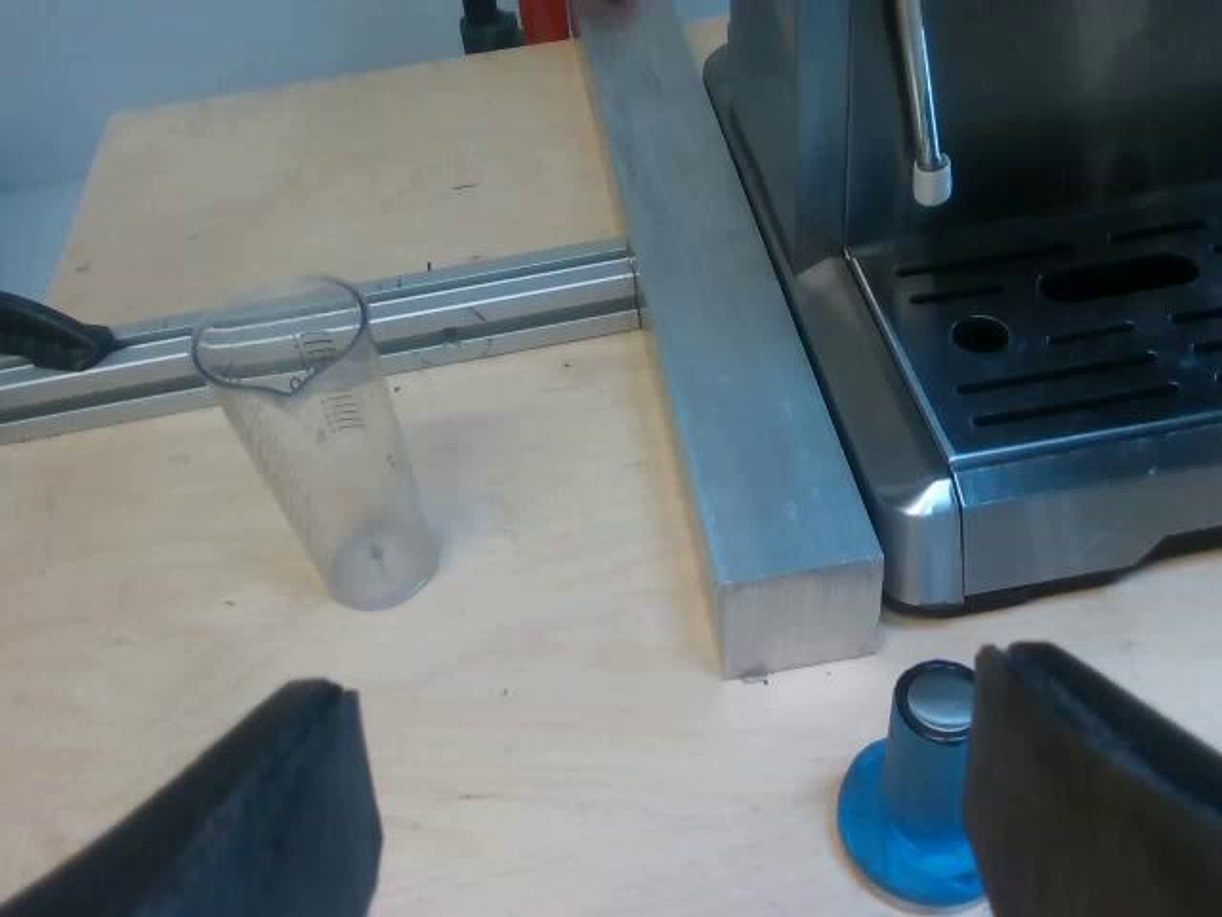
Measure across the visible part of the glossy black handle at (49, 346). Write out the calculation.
Actual size ≈ 2.5 cm
Edges: (42, 367), (61, 313)
Size in the image = sqrt((61 - 42)^2 + (367 - 313)^2) = 57 px
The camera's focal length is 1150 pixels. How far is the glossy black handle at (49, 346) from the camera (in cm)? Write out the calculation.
Distance = focal length * actual size / size in the image = 1150 * 2.5 / 57 = 50.4 cm
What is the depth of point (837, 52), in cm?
37.9
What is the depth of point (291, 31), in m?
1.124
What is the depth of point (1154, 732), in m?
0.094
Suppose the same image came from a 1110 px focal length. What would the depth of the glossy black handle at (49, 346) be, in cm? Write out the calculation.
Distance = focal length * actual size / size in the image = 1110 * 2.5 / 57 = 48.7 cm
